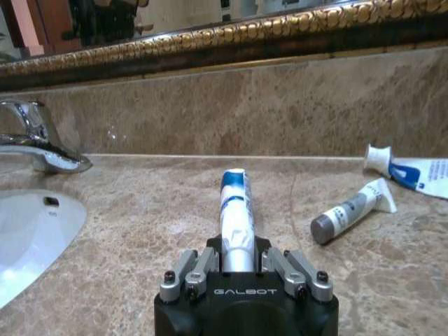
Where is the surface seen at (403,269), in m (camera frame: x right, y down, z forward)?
(0.160, 0.065, 0.204)

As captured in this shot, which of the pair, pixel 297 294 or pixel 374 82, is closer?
pixel 297 294

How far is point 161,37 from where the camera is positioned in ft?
1.35

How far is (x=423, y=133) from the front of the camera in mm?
344

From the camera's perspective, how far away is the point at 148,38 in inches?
16.57

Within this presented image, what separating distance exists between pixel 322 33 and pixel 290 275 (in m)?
0.31

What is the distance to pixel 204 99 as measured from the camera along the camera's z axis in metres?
0.43

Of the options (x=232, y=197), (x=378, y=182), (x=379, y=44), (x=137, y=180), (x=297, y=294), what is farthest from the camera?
(x=137, y=180)

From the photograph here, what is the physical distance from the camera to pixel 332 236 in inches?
9.24

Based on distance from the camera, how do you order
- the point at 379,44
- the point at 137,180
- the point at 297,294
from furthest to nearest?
the point at 137,180 → the point at 379,44 → the point at 297,294

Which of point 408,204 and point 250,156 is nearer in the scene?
point 408,204

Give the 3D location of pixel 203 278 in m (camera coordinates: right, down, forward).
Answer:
(-0.012, 0.044, 0.127)

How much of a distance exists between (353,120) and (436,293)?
0.762 ft

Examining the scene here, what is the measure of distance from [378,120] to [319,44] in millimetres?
128

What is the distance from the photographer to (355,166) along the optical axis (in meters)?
0.36

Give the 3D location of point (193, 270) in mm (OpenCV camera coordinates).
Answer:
(-20, 45, 142)

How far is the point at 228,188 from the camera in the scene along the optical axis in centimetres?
24.7

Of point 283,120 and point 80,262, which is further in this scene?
point 283,120

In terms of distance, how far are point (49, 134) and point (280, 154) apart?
1.533ft

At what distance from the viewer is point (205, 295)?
0.410ft

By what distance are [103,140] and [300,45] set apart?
454 mm

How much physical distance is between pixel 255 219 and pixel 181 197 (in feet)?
0.41

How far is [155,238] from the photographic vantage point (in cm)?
27.9
